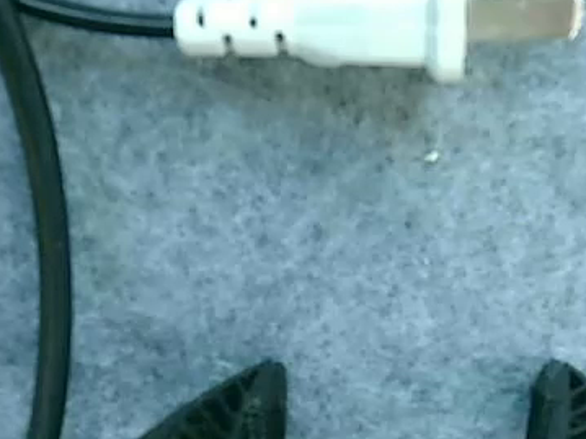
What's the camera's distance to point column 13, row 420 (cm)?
Around 13.0 cm.
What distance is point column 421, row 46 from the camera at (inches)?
Around 4.3 in.
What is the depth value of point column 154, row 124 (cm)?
Around 12.5 cm.
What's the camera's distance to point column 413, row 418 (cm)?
Around 13.1 cm.
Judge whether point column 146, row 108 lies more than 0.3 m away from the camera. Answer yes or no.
No.
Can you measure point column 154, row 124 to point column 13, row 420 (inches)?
Around 2.2 in.
